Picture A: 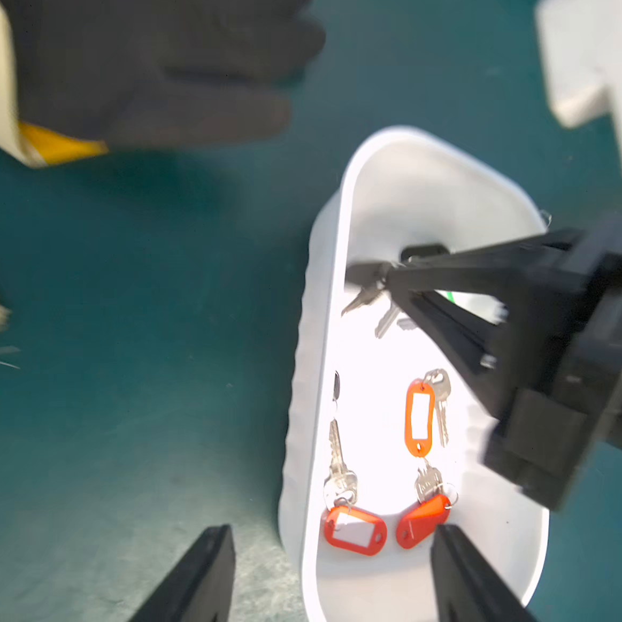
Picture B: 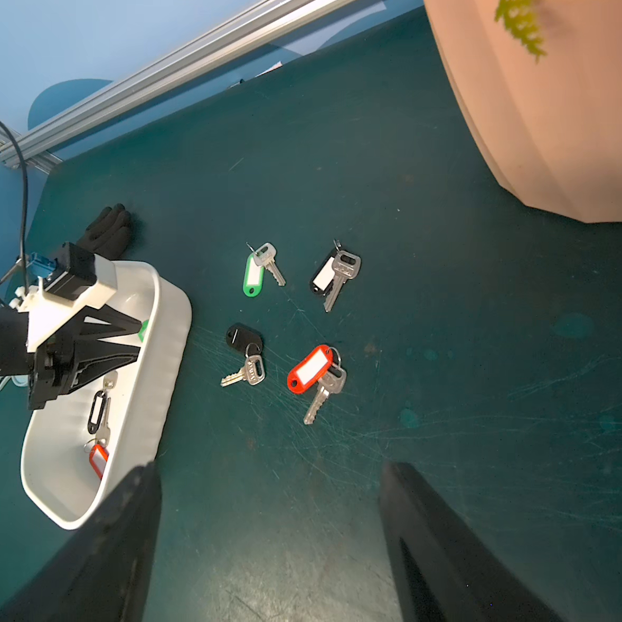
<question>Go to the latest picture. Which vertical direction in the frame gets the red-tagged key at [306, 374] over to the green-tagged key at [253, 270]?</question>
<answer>up</answer>
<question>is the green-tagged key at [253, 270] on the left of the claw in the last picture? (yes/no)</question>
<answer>Yes.</answer>
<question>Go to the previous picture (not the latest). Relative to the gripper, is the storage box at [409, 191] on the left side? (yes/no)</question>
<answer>No.</answer>
